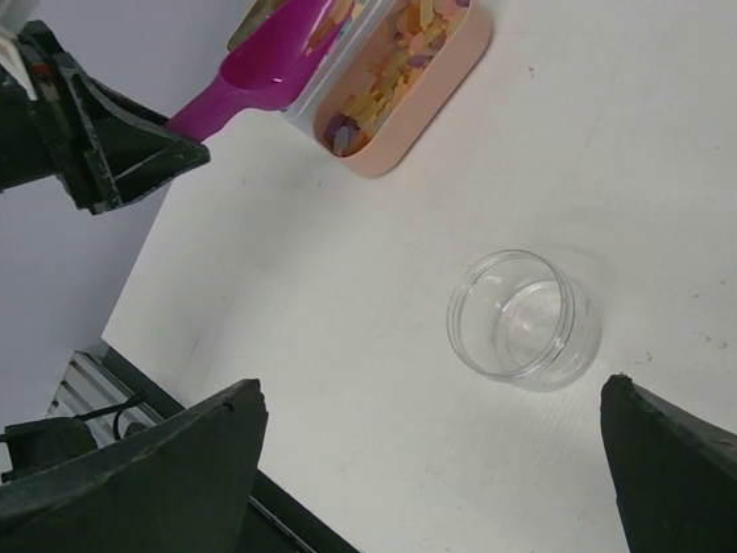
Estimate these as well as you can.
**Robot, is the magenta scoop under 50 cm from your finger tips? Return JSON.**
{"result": true}

